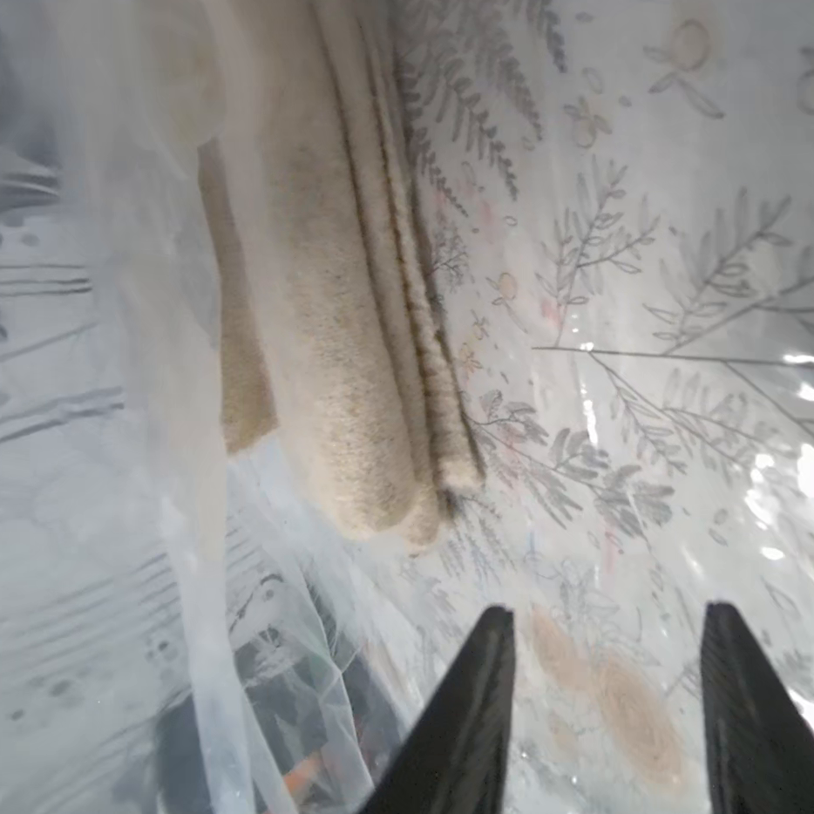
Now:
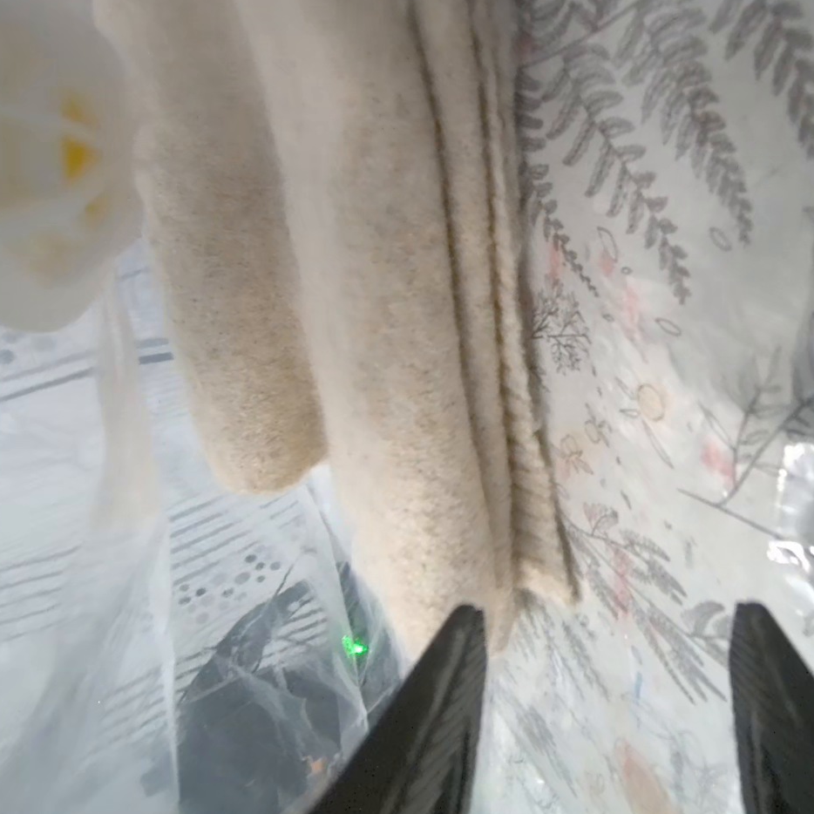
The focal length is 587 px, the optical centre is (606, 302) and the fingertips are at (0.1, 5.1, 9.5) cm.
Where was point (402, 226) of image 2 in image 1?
[312, 160]
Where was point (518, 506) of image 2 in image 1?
[431, 409]
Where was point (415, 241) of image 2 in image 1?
[323, 172]
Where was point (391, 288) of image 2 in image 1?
[308, 209]
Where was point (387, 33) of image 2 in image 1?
[293, 15]
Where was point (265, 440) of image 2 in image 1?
[223, 408]
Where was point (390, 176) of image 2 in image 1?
[300, 122]
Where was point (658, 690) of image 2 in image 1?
[544, 535]
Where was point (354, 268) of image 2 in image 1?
[279, 199]
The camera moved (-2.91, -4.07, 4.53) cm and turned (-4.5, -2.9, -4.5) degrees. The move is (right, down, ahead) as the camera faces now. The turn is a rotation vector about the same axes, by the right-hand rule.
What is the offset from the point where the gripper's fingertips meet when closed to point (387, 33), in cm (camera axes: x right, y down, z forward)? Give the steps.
Same point in image 1: (293, 15)
Lens distortion: small, but non-square pixels can throw off triangulation
Depth by eye ≈ 12.5 cm
Right of the camera ≈ -4.7 cm
Down from the camera ≈ -5.3 cm
From the fingertips = (right, down, depth) - fingertips = (-4.7, -5.3, 12.5) - (0.1, 5.1, 9.5) = (-4.8, -10.4, 3.0) cm
Between the fingers? no
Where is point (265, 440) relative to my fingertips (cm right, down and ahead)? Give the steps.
Same point in image 1: (223, 408)
Lens distortion: small
Without the rotation = (223, 408) rotated by (4.5, 2.9, 4.5) degrees = (262, 331)
Disparity in y = 331 - 440 = -109 px
Pixels from centre = 331 - 302 = 29 px
Depth = (focal length * move down - pixels from centre * move ahead) / disparity = (587 * (-4.07) - 29 * 4.53) / (-109) = (-2389.09 - 131.37) / (-109) = -2520.46 / (-109) = 23.1 cm
Right of the camera ≈ -13.4 cm
Down from the camera ≈ 5.1 cm
From the fingertips = (right, down, depth) - fingertips = (-13.4, 5.1, 23.1) - (0.1, 5.1, 9.5) = (-13.5, 0.0, 13.6) cm
Between the fingers? no
